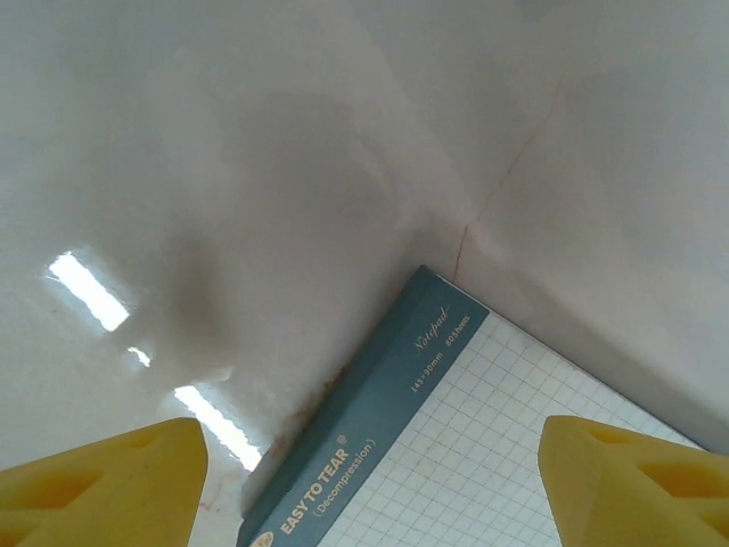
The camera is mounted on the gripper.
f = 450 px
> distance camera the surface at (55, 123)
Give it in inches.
3.7 inches
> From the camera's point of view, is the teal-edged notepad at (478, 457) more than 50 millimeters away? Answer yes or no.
yes
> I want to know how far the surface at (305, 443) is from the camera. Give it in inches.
4.7 inches
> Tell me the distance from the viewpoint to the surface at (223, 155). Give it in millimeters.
101 millimeters
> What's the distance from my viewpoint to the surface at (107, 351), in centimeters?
10.9 centimeters
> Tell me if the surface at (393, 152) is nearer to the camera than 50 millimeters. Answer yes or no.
no
